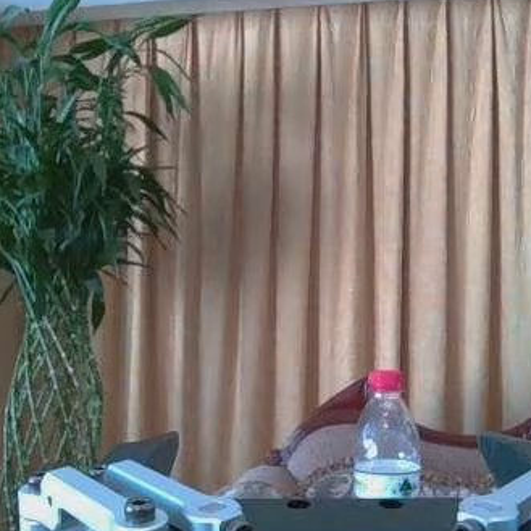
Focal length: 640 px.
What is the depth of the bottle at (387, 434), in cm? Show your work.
Actual span: about 5.6 cm
Edges: (357, 434), (417, 434)
Span in pixels = 417 - 357 = 60 px
Depth = focal length * actual span / span in pixels = 640 * 5.6 / 60 = 59.7 cm
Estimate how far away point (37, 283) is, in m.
1.98
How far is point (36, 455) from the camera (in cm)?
192.2
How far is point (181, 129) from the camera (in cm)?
269.4
